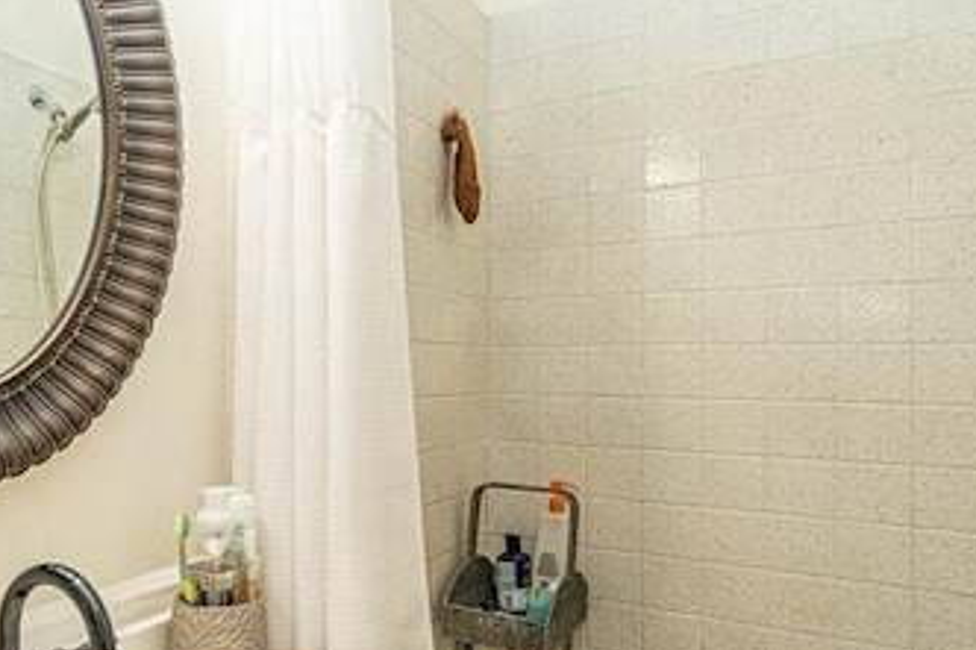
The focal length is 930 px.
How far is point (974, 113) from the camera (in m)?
1.255
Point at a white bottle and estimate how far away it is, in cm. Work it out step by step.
Pixel: (554, 539)
Opposite edges: (551, 586), (560, 480)
Apparent size = √((560 - 551)² + (586 - 480)²) = 106 px
Actual size ≈ 16.9 cm
Depth = focal length · actual size / apparent size = 930 · 16.9 / 106 = 148.3 cm
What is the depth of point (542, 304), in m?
1.585
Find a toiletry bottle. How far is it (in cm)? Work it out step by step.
Pixel: (248, 542)
Opposite edges: (242, 492), (254, 598)
Apparent size = √((254 - 242)² + (598 - 492)²) = 107 px
Actual size ≈ 10.9 cm
Depth = focal length · actual size / apparent size = 930 · 10.9 / 107 = 94.7 cm
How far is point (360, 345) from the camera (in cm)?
99.8
